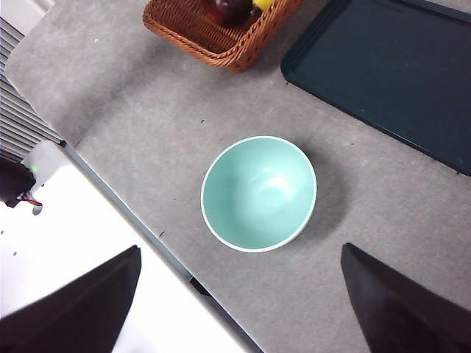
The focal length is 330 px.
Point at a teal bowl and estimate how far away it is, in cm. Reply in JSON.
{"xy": [258, 192], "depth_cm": 37.7}
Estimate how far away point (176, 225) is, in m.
0.41
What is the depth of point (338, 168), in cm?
36.2
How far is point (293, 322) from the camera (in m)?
0.33
